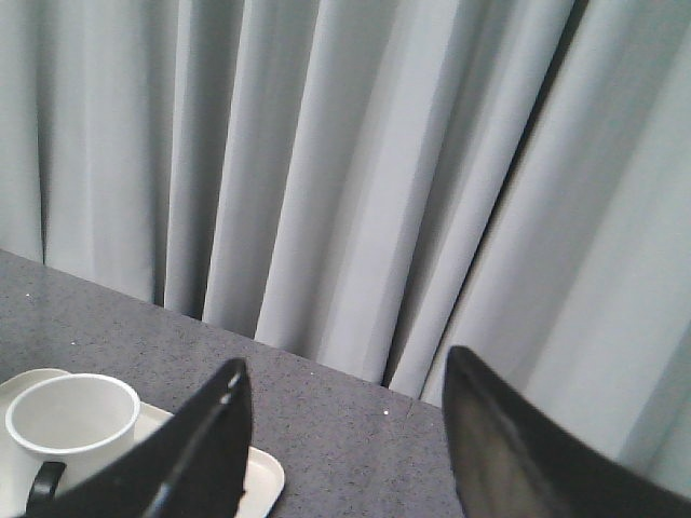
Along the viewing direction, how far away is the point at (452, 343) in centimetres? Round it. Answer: 65 cm
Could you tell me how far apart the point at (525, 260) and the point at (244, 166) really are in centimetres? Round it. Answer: 36 cm
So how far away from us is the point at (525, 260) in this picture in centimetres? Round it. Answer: 61 cm
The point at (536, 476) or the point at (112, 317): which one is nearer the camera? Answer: the point at (536, 476)
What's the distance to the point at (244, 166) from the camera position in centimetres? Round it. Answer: 69 cm
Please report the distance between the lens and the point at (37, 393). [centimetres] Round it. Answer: 43 cm
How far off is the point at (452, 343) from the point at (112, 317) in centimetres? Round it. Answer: 45 cm
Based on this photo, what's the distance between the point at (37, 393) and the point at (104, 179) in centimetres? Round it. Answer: 37 cm
